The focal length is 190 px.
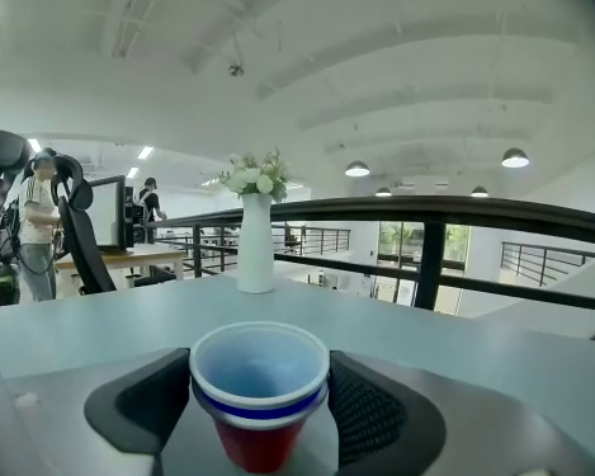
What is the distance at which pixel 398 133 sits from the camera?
4.440 metres

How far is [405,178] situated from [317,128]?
3173 millimetres

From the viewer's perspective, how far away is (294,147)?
4862mm

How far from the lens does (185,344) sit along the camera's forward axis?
212mm

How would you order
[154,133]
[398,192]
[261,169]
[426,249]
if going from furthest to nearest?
[398,192] → [154,133] → [426,249] → [261,169]

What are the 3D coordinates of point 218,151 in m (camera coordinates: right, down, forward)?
(-1.456, -1.713, 3.397)

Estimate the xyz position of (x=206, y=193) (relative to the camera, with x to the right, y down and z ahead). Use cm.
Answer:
(-326.4, -169.6, 645.8)

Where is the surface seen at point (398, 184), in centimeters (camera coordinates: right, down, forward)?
(321.9, -169.4, 592.1)

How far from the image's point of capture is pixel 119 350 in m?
0.160

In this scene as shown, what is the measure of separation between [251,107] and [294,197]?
10.857 feet

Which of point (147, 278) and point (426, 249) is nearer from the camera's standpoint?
point (426, 249)

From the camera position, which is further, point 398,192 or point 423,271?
point 398,192

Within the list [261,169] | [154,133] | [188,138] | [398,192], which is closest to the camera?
[261,169]

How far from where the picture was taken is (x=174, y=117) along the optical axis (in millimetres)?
2509

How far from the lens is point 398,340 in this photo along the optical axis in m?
0.270

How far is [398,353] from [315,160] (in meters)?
5.814

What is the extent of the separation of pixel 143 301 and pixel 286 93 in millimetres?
4373

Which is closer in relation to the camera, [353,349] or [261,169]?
[353,349]

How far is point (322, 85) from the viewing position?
3.299m

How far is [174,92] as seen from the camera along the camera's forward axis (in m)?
2.332

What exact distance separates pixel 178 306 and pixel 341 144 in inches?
221.98

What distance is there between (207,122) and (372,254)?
21.921 ft

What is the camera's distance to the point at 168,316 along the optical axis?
0.279 m
